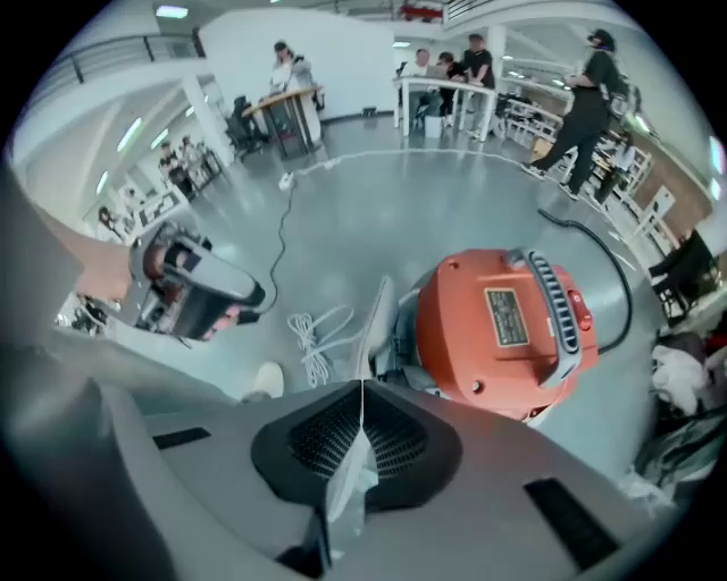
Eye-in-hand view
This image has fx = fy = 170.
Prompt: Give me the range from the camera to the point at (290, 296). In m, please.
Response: 0.712 m

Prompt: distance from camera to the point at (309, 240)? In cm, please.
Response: 87.9 cm

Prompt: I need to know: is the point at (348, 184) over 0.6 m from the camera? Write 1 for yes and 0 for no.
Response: 1

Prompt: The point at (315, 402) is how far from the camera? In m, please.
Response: 0.074 m

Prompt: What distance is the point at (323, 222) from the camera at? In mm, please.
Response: 944 mm

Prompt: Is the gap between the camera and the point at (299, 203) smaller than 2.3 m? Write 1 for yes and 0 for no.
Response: 1

